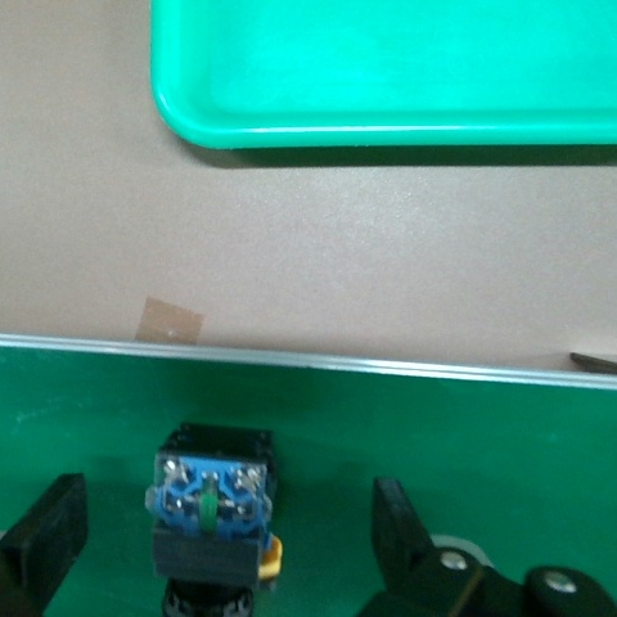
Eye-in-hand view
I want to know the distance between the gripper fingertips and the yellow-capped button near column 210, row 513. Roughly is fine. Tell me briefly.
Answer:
Around 1 inch, I'd say.
